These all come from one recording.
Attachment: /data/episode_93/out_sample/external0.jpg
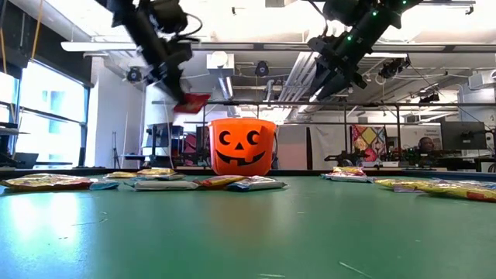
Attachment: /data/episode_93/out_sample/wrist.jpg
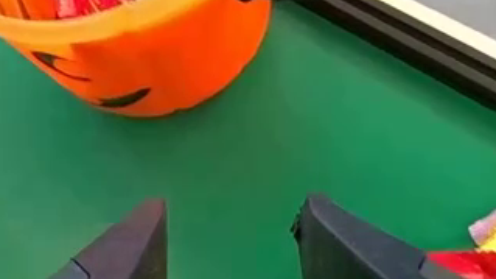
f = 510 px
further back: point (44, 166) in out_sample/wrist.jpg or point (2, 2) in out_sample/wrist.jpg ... point (44, 166) in out_sample/wrist.jpg
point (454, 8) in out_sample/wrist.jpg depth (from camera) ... 132.4 centimeters
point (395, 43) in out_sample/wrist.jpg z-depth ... 32.0 centimeters
